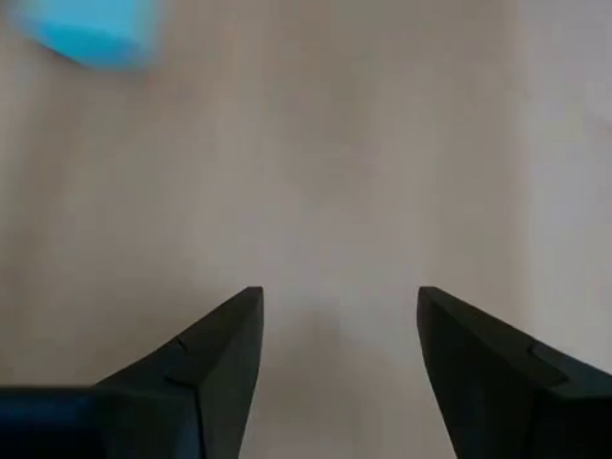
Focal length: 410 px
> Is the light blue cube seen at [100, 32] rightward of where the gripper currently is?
No
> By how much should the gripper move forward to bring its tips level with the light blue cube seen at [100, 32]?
52 millimetres forward.
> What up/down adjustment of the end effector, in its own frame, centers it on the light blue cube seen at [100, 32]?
70 millimetres up.
